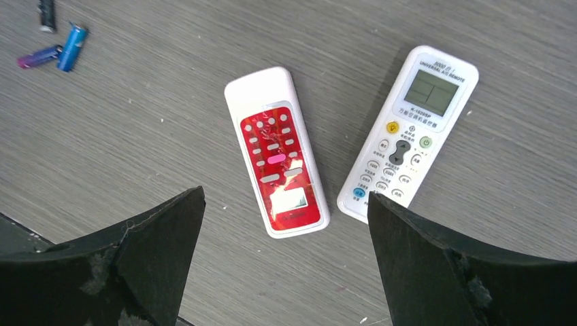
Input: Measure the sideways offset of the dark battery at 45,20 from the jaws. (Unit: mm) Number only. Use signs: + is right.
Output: -211
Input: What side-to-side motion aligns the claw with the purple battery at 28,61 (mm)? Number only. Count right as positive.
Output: -232
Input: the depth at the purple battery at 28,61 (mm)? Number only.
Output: 261
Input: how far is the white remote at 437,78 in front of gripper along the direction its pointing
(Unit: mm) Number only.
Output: 88
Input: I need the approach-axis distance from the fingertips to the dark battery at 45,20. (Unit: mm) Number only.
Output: 176
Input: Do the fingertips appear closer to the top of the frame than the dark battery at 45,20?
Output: no
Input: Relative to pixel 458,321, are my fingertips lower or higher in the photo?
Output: higher
